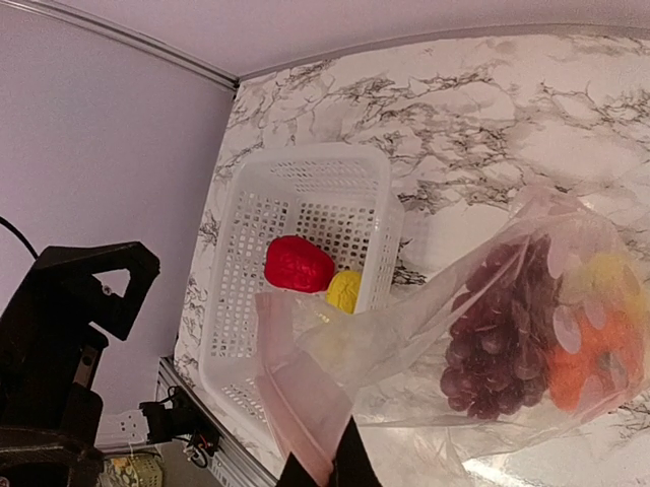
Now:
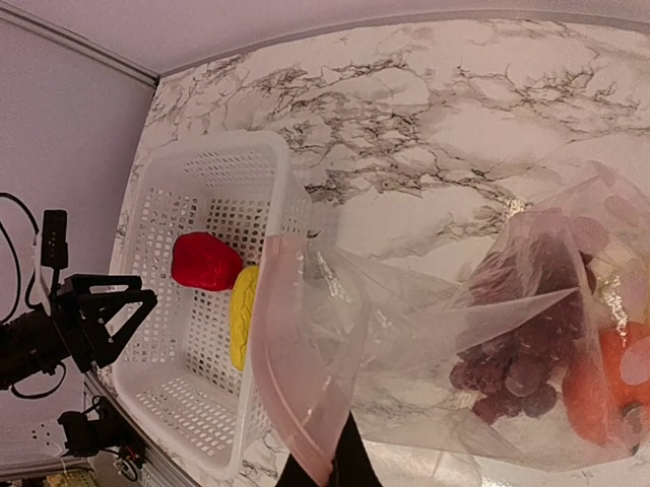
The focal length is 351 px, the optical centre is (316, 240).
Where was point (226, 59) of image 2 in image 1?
[310, 65]
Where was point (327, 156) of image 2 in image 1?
[418, 167]
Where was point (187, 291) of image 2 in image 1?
[278, 292]
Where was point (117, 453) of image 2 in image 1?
[188, 440]
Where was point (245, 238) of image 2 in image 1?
[337, 243]
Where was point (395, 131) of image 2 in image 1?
[483, 145]
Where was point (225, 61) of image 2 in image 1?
[309, 67]
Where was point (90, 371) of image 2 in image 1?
[166, 361]
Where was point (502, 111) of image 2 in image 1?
[583, 129]
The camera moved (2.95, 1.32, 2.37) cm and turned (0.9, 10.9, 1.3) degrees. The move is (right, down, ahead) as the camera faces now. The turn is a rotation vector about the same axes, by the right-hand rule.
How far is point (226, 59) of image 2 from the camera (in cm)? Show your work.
Match in image 1: (310, 65)
Lens distortion: too large to triangulate
Depth ≈ 54.6 cm
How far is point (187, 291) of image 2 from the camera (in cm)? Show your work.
Match in image 1: (278, 292)
Lens distortion: too large to triangulate
Depth ≈ 48.6 cm
